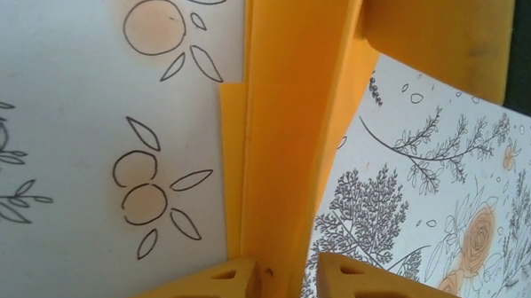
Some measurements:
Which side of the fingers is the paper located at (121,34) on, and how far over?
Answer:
Left by 3.2 cm.
